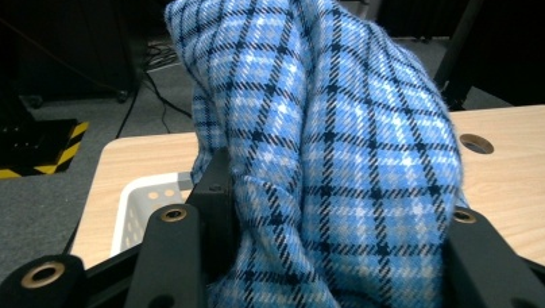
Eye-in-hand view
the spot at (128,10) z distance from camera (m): 1.4
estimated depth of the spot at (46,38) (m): 1.3
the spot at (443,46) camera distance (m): 2.4
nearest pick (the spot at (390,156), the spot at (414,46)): spot at (390,156)
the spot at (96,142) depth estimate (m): 1.3
